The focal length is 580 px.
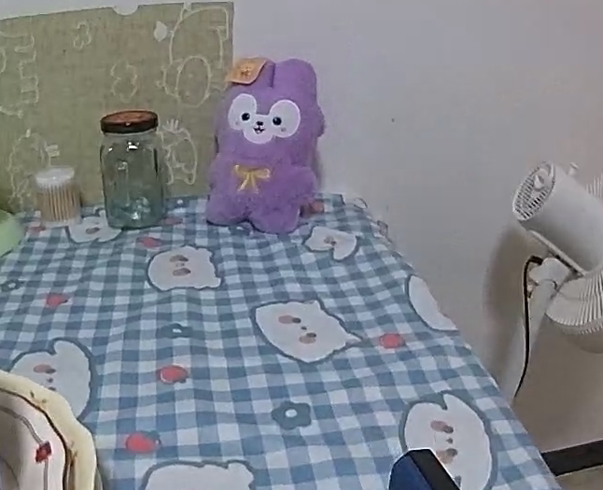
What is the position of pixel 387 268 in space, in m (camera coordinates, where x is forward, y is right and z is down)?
(0.618, 0.094, 0.024)

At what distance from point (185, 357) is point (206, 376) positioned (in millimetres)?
30

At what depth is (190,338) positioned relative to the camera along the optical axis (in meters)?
0.487

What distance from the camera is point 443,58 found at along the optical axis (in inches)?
31.38

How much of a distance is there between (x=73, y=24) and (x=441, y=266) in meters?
0.668

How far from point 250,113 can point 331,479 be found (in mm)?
474

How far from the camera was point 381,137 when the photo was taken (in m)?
0.827

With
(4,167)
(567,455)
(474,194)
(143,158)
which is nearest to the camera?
(143,158)

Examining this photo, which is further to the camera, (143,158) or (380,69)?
(380,69)

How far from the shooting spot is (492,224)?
925mm

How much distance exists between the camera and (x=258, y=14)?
723 mm

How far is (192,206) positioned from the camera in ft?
2.544

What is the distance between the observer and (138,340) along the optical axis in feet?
1.565

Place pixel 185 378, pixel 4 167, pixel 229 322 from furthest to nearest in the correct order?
1. pixel 4 167
2. pixel 229 322
3. pixel 185 378

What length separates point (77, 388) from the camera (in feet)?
1.363

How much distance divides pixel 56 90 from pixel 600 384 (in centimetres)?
124.0

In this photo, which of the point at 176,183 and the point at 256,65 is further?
the point at 176,183

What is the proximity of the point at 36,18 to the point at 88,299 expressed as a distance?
1.308 ft

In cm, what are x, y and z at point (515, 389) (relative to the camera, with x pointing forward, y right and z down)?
(86.7, 35.4, 22.2)

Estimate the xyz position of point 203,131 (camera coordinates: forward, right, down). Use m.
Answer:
(0.771, -0.130, -0.157)

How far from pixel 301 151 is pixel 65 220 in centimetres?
31.9

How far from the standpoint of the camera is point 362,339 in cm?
50.4

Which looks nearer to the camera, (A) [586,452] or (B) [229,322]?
(B) [229,322]
